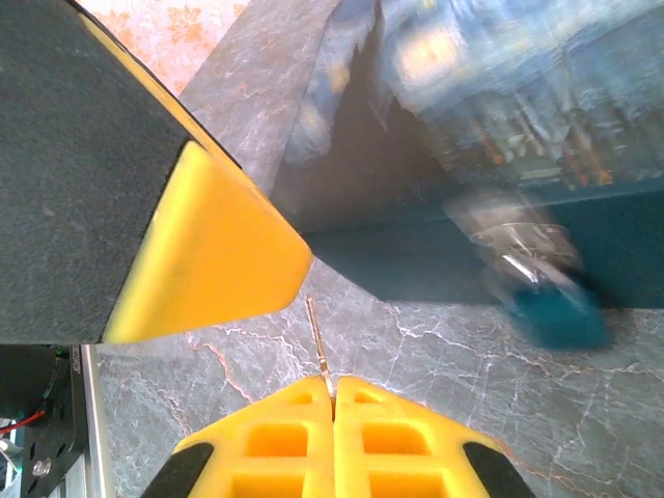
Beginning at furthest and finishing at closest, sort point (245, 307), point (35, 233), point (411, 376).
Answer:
point (411, 376) > point (245, 307) > point (35, 233)

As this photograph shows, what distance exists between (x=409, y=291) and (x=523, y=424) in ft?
0.201

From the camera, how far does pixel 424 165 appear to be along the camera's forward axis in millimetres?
109

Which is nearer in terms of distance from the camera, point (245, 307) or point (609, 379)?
point (245, 307)

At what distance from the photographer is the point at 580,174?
8.4 cm

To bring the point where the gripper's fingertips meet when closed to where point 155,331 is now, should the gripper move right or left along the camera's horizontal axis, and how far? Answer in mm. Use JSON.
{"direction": "left", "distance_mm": 29}

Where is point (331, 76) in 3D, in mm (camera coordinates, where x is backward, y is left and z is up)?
(-161, 2, 67)

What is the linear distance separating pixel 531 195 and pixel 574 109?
0.021 m

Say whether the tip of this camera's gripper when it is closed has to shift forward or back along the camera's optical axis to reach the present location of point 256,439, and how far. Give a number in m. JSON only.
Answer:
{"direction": "back", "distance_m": 0.023}

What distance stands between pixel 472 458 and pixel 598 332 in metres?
0.089

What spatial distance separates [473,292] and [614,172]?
0.074 meters

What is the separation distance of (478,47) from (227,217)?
9.4 centimetres

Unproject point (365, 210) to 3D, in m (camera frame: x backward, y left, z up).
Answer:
(-0.115, -0.008, 0.010)

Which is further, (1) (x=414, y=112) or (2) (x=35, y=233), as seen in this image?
(1) (x=414, y=112)

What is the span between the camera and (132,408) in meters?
0.282

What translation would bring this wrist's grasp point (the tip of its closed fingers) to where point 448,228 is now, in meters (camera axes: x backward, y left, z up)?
(-0.012, -0.029, 0.040)

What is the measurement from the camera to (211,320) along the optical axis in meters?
0.072

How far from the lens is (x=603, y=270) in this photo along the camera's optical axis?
0.350ft

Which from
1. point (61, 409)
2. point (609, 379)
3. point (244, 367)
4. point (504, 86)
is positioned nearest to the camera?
point (504, 86)

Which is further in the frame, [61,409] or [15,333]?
[61,409]

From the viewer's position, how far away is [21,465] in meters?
0.326

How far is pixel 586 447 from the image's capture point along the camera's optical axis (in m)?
0.122

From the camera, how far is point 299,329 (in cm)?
21.7

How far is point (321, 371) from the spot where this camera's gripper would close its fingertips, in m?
0.100

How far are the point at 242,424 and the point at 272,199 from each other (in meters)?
0.093

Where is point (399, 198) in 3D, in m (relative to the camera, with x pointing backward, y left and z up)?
(-0.109, -0.017, 0.013)

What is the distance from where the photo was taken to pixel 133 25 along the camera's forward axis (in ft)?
1.762
